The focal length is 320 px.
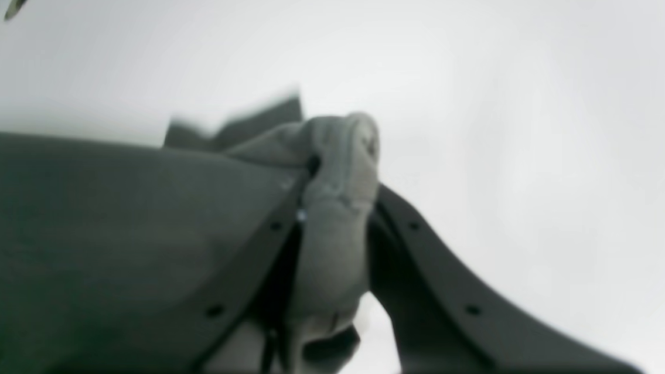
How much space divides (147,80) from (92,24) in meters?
0.192

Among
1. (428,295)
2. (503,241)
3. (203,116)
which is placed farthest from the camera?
(203,116)

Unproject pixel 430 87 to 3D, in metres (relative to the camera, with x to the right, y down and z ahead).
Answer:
(0.099, -0.100, 0.324)

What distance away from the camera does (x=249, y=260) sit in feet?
0.240

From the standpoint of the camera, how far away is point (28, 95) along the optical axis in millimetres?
479

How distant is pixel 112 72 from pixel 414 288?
0.531 meters

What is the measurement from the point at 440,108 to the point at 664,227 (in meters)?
0.198

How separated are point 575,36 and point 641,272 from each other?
227 mm

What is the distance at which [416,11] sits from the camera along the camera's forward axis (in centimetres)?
36.8

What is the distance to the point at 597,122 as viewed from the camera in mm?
268

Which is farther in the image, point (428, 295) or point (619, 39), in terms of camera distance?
point (619, 39)

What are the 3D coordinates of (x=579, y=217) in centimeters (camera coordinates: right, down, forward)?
(19.5, 2.4, 24.3)

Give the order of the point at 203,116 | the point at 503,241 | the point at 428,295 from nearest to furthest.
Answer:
the point at 428,295
the point at 503,241
the point at 203,116

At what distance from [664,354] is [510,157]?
171mm

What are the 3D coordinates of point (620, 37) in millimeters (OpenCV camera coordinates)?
(274, -142, 294)

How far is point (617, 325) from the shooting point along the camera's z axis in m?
0.211

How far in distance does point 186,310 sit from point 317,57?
1.177 ft

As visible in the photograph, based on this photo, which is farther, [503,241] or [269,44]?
[269,44]

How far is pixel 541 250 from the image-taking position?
0.241m

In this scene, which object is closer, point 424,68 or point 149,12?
point 424,68

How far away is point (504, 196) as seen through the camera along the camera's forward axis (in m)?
0.263

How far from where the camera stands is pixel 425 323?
0.065 m

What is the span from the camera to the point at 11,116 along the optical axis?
1.532 ft
